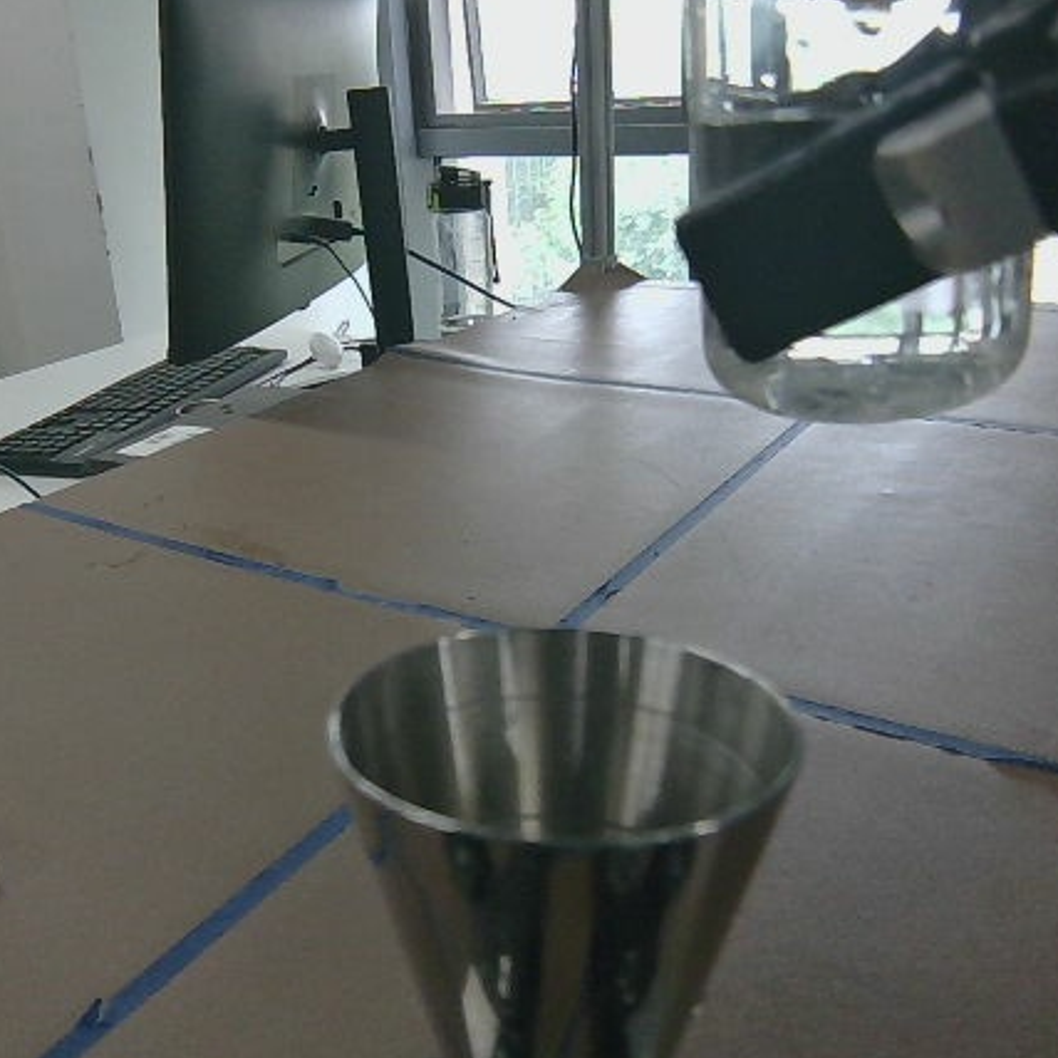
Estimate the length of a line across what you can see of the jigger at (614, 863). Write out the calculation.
Actual span ≈ 4.9 cm
Edges: (372, 863), (754, 863)
Span in the image = 754 - 372 = 382 px
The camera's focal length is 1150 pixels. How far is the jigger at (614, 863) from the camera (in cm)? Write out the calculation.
Distance = focal length × actual span / span in the image = 1150 × 4.9 / 382 = 14.8 cm
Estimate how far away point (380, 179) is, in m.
1.118
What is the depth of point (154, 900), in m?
0.390
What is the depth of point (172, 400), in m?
1.286
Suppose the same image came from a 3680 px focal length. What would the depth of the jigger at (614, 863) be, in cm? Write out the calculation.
Distance = focal length × actual span / span in the image = 3680 × 4.9 / 382 = 47.2 cm
